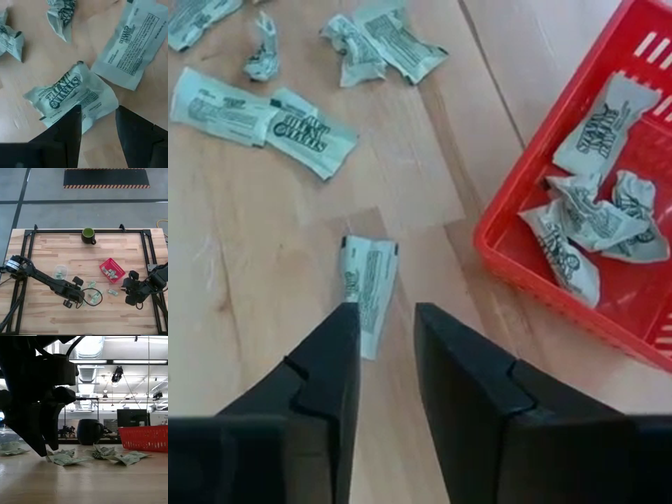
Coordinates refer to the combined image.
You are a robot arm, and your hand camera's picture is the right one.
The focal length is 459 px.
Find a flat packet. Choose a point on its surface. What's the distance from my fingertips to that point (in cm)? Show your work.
Where the fingertips would meet: at (397, 327), depth ≈ 10.9 cm
Flat packet: at (367, 286), depth ≈ 23.3 cm
Ahead = object depth - fingertip depth = 23.3 - 10.9 = 12.4 cm
Right of the fingertips ≈ -0.3 cm
Down from the fingertips ≈ 0.0 cm
Distance = √(ahead² + right² + down²) = √(12.4² + (-0.3)² + 0.0²) = 12.4 cm
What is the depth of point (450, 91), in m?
0.266
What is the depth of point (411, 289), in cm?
23.6
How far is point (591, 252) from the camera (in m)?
0.234
